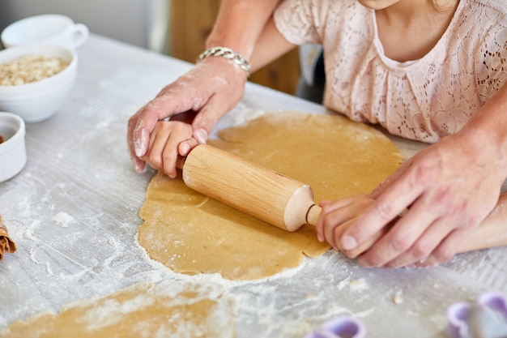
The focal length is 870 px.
- How far back from the lens is the silver bracelet at (x=227, y=56), in cm? Round it. Return JSON.
- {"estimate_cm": 137}
- narrower than 3.6 centimetres, the rolling pin at (x=249, y=188)? Return JSON.
- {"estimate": false}
- Could you tell me how long the silver bracelet at (x=227, y=56) is in the real world, in cm? Round it. Return JSON.
- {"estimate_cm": 7}
- Distance, the silver bracelet at (x=227, y=56) to the rolling pin at (x=249, y=188), in cm? Round it. Return JSON.
- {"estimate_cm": 31}
